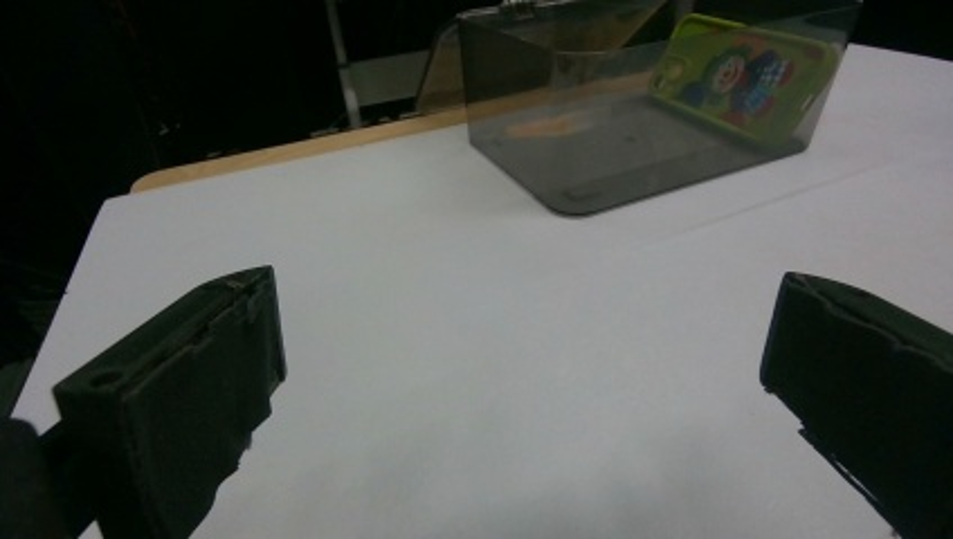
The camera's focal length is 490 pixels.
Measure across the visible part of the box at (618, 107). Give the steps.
Actual size ≈ 25.3 cm
Opposite edges: (468, 107), (821, 107)
Size in pixels = 821 − 468 = 353 px
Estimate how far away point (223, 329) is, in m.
0.069
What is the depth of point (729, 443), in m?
0.178
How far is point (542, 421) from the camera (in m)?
0.191
